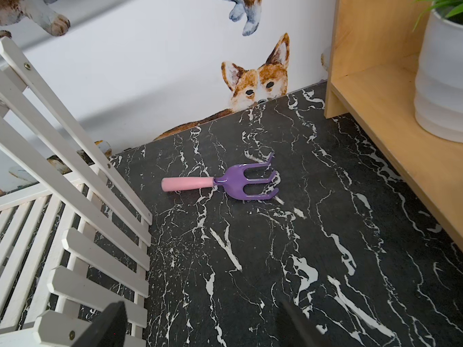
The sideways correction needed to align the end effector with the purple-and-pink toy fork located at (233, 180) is 5 centimeters right.
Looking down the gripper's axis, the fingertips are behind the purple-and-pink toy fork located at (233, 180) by 30 centimeters.
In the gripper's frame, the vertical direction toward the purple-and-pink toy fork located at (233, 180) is down.
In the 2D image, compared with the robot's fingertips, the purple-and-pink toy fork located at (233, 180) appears higher.
